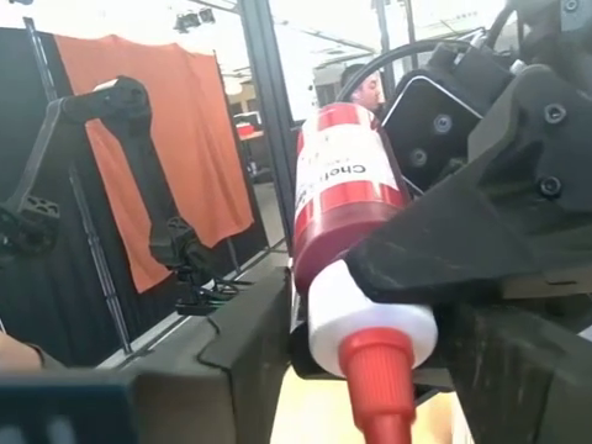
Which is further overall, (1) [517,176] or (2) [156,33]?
(2) [156,33]

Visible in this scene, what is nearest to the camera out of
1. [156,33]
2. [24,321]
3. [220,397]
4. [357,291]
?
[220,397]

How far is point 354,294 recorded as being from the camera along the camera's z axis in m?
0.080

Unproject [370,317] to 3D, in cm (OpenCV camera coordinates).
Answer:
(1.5, 1.9, 7.7)

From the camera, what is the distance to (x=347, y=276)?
85 mm

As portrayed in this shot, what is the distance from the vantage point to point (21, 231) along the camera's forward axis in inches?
18.39

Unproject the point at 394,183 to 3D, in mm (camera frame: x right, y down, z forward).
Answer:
(28, -11, 111)

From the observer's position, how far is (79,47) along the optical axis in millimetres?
2080

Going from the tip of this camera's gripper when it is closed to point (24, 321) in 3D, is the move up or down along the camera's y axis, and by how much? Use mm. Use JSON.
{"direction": "down", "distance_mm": 431}

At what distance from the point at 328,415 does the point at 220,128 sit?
2667 millimetres

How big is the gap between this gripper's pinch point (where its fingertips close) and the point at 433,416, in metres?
0.361

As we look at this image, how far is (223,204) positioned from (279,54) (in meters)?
2.436

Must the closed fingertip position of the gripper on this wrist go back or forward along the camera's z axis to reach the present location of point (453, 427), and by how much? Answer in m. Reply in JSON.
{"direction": "forward", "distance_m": 0.267}

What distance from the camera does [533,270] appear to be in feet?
0.260

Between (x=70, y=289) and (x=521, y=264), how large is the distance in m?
2.325

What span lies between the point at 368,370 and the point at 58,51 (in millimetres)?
2393

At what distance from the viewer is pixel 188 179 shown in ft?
8.710

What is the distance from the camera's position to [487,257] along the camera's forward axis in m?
0.082

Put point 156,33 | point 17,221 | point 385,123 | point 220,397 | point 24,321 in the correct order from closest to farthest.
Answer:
point 220,397 → point 385,123 → point 17,221 → point 24,321 → point 156,33

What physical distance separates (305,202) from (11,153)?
6.850 feet

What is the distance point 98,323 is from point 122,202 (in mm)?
654

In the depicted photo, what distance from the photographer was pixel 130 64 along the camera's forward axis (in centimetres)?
231.4

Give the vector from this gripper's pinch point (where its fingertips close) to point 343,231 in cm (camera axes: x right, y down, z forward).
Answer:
(-1.0, -1.6, -1.6)

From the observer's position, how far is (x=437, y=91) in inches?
5.89

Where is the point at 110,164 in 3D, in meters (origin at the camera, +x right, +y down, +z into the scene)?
(-0.988, -0.308, 2.220)

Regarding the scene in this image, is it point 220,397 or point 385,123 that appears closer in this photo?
point 220,397

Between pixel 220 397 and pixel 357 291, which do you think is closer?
pixel 220 397
